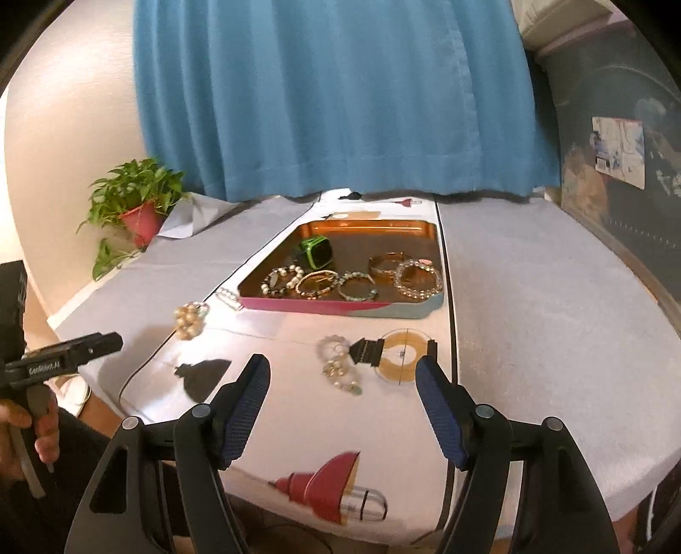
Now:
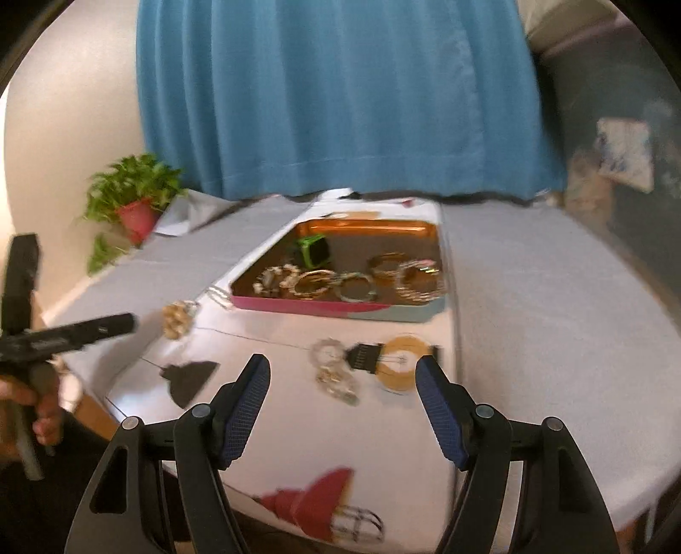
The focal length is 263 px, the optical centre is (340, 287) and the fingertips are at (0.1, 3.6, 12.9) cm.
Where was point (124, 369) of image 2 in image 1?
[136, 369]
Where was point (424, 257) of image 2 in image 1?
[422, 256]
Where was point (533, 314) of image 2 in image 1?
[530, 308]
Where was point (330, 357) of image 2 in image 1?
[335, 352]
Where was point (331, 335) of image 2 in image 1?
[335, 332]
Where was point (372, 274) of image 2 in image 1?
[373, 273]
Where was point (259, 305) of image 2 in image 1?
[266, 305]
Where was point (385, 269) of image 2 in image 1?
[386, 268]
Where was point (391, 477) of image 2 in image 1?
[394, 460]
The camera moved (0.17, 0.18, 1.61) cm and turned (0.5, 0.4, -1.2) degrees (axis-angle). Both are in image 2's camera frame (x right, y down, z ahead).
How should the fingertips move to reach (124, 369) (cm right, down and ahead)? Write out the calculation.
Match in image 1: (136, 369)
Lens distortion: too large to triangulate
Estimated depth ≈ 21.1 cm
Right of the camera ≈ -24.6 cm
Down from the camera ≈ 9.2 cm
Offset = (right, down, depth) - fingertips = (-24.6, 9.2, 21.1) - (0.1, 3.6, 12.9) = (-24.7, 5.6, 8.2) cm
If I closed now, would that point be between the fingertips? no
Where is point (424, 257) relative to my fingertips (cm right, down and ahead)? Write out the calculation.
Match in image 1: (422, 256)
Lens distortion: small
Corrected for the turn = (422, 256) rotated by (-0.5, -0.4, 1.2) degrees = (421, 260)
Shift in x = 421 - 424 = -3 px, too small to triangulate
Estimated depth ≈ 34.7 cm
Right of the camera ≈ 11.5 cm
Down from the camera ≈ -4.2 cm
Offset = (right, down, depth) - fingertips = (11.5, -4.2, 34.7) - (0.1, 3.6, 12.9) = (11.4, -7.8, 21.8) cm
If I closed now, would that point be between the fingertips? no
